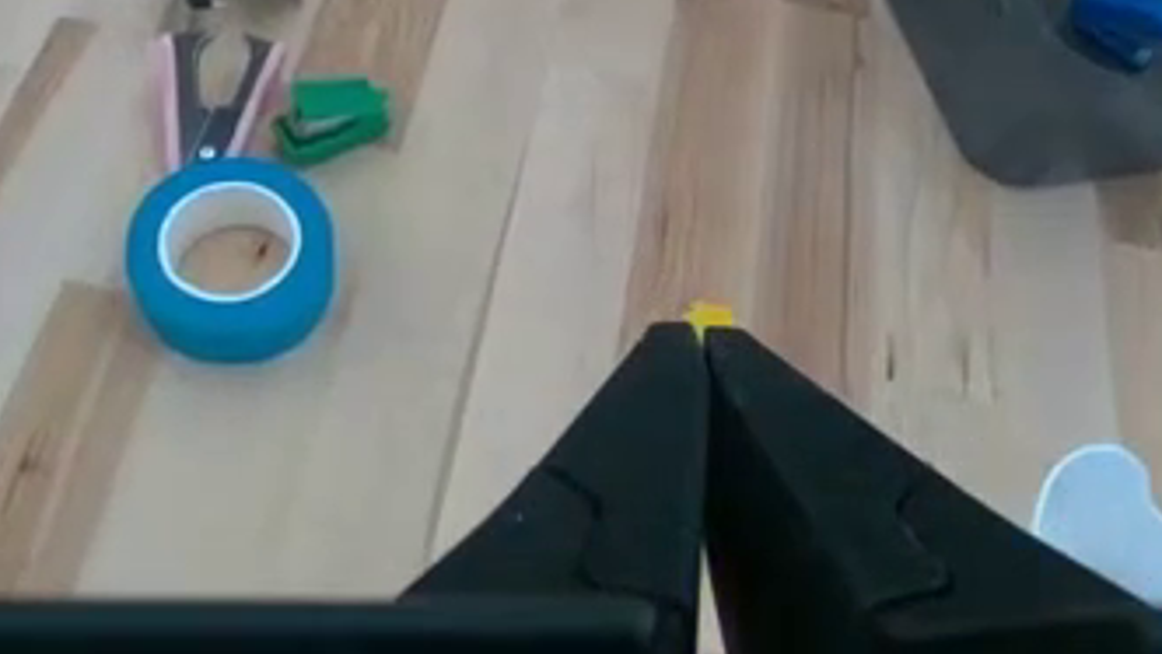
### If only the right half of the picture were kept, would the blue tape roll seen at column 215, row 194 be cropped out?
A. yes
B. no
A. yes

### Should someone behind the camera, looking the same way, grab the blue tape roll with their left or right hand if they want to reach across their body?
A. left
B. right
B. right

